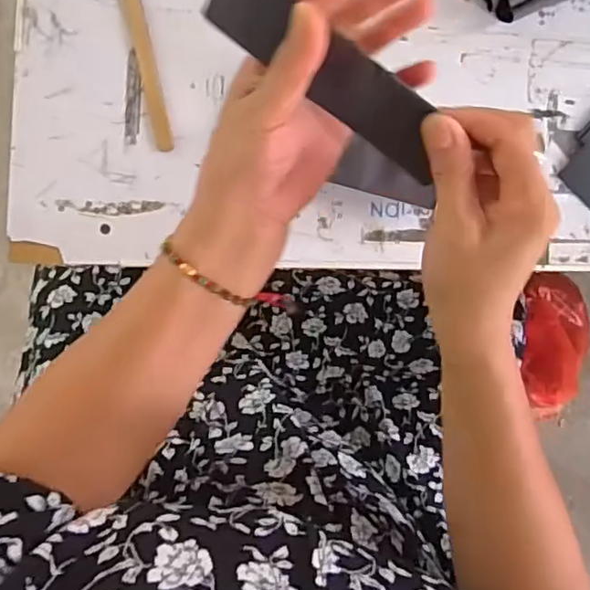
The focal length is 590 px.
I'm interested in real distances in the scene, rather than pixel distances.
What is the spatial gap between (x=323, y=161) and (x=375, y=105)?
0.199ft

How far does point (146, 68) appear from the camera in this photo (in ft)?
1.577

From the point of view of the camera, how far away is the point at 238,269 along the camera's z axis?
1.122ft

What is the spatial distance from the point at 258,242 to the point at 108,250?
194 mm

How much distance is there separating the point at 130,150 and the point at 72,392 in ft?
0.720

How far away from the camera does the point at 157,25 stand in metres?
0.478

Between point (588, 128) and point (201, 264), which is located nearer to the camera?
point (201, 264)

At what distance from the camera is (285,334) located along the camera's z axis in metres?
0.749

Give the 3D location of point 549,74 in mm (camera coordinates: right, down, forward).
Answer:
(231, -201, 496)

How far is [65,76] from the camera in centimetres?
48.2

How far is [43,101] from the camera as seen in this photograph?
0.481 metres

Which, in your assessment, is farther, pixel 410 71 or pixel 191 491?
pixel 191 491

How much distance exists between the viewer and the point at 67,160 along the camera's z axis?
48.3cm

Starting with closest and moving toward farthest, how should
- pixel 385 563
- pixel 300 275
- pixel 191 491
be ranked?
pixel 385 563
pixel 191 491
pixel 300 275

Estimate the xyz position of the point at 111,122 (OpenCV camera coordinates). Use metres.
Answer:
(-0.146, -0.141, 0.483)

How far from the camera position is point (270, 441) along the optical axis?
1.501 ft

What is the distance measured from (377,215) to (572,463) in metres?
1.146

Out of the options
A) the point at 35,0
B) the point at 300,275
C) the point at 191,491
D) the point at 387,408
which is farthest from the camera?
the point at 300,275

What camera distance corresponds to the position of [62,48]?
48.1cm

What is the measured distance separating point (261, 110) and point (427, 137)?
0.086m

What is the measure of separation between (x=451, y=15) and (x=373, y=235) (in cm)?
20.9

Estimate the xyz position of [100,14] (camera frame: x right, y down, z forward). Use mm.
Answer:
(-157, -230, 479)

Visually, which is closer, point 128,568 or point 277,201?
point 128,568
